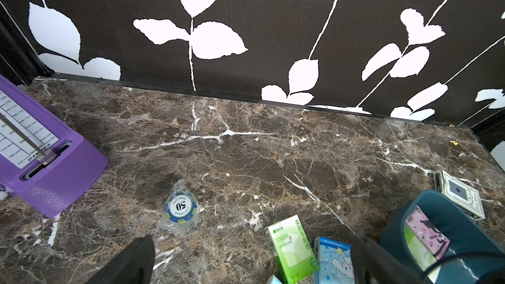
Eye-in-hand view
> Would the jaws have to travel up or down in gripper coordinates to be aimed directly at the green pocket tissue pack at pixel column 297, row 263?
down
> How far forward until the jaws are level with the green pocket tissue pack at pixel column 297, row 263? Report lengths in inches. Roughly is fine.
4
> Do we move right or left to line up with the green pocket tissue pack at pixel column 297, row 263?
right
